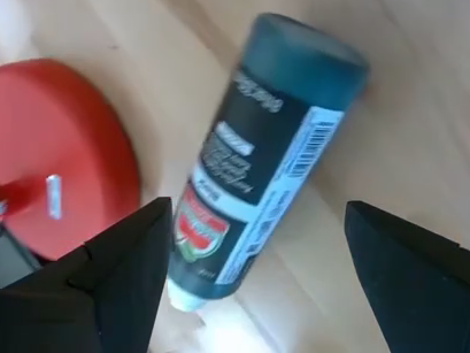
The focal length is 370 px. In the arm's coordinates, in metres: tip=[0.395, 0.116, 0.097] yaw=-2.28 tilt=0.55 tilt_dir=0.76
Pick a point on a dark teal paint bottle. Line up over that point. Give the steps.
Dark teal paint bottle: at (256, 158)
Spot straight below the gripper: (318, 164)
Offset right in the image: about -0.020 m
Offset up in the image: about 0.004 m
Image right, in the arm's axes = (cos(yaw), sin(yaw)) = (cos(-2.28), sin(-2.28)) = (-0.651, -0.759)
Image up, in the arm's axes = (-sin(yaw), cos(yaw)) = (0.759, -0.651)
Move = offset right * image right + offset up * image up = -0.020 * (-0.651, -0.759) + 0.004 * (0.759, -0.651) = (0.016, 0.013) m
Goal = tip + move = (0.395, 0.116) + (0.016, 0.013) = (0.411, 0.129) m
Distance to move = sqrt(0.016^2 + 0.013^2) = 0.021 m
Lined up before moving (within 0.02 m)? 0.021 >= 0.02, so no
